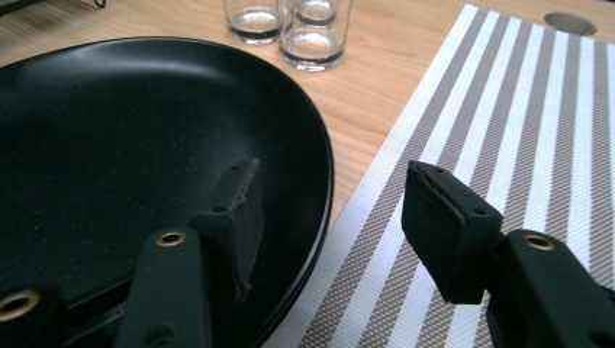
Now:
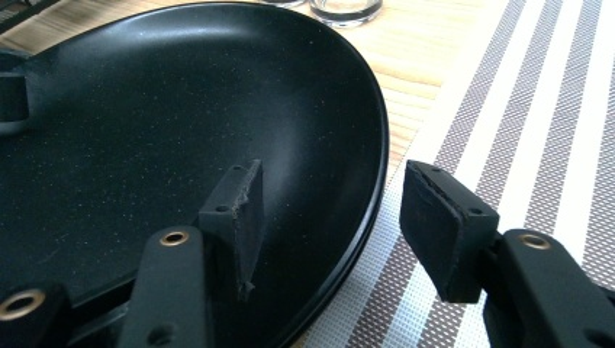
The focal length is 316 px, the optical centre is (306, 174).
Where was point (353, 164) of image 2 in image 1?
[302, 208]
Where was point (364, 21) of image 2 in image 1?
[327, 66]
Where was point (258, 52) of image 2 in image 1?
[226, 91]
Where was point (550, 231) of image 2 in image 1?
hidden
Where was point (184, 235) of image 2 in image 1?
on the gripper
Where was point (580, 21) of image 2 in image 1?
[500, 92]
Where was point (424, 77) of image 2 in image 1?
[373, 126]
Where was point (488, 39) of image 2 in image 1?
[429, 98]
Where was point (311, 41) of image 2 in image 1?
[275, 88]
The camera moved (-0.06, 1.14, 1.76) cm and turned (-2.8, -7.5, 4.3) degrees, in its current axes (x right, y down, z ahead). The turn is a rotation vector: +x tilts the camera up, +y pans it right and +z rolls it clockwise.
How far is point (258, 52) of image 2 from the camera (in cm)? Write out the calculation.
Match in image 1: (226, 91)
Lens distortion: small
Corrected for the turn = (226, 91) rotated by (2.8, 7.5, -4.3) degrees = (262, 81)
Shift in y = 81 − 52 = 29 px
Pixels from centre = 81 − 174 = -93 px
Depth = (focal length × move down − pixels from centre × move ahead) ÷ shift = (316 × 1.14 − (-93) × 1.76) ÷ 29 = (360.24 − (-163.68)) ÷ 29 = 523.92 ÷ 29 = 18.1 cm
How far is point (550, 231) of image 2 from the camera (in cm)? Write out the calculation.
Match in image 1: hidden, so can't triangulate
Estimated depth ≈ 13.5 cm
